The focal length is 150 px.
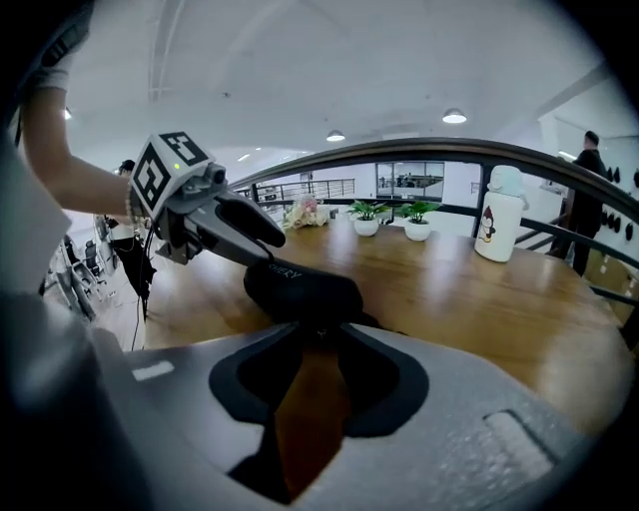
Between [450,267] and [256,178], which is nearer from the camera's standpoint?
[450,267]

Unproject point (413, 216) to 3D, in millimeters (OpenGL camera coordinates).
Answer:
(218, 81, -311)

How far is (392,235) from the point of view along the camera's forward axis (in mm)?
367

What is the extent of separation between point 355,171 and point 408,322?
620.7cm

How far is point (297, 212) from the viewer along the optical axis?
0.49m

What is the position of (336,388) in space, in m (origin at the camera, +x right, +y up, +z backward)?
(0.013, -0.106, -0.092)

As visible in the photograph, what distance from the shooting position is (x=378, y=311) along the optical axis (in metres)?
0.16

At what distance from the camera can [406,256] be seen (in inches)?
10.38

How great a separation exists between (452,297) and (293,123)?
4662 millimetres

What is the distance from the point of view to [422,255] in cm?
25.8

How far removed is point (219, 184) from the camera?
158 mm

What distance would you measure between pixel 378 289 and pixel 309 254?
0.563 feet

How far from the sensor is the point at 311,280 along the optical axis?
0.14 metres

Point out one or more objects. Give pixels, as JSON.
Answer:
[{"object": "white bottle", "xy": [496, 225]}]

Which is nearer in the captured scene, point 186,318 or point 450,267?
point 186,318

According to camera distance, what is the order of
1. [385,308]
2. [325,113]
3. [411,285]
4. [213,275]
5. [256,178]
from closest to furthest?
[385,308] → [411,285] → [213,275] → [256,178] → [325,113]

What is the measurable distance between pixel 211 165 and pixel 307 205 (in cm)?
37.0

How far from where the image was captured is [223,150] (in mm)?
3065
